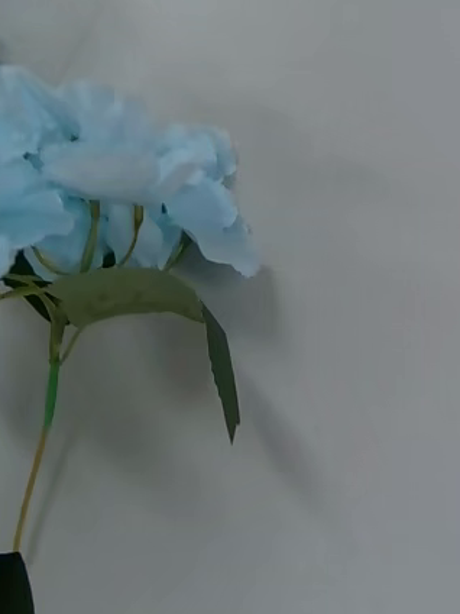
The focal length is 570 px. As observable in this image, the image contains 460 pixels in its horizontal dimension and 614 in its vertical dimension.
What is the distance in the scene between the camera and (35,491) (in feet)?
0.915

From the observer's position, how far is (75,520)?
10.59 inches

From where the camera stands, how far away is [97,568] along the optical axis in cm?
26.2

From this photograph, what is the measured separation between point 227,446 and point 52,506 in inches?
3.68

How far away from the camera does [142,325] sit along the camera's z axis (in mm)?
267

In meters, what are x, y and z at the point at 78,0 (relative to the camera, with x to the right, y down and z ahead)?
(-0.081, -0.165, 0.305)

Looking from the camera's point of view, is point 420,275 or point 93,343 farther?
point 93,343

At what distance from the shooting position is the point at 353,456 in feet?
0.738

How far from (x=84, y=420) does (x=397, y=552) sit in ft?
0.491

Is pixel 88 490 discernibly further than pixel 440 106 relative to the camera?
Yes

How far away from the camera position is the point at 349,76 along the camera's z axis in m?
0.243

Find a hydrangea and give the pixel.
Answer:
[61, 183]

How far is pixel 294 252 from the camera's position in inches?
9.59

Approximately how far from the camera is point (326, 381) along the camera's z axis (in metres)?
0.232

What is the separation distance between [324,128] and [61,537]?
0.222 metres

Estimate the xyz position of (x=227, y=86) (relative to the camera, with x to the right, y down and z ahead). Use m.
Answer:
(-0.001, -0.104, 0.265)

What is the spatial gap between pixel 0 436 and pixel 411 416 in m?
0.198
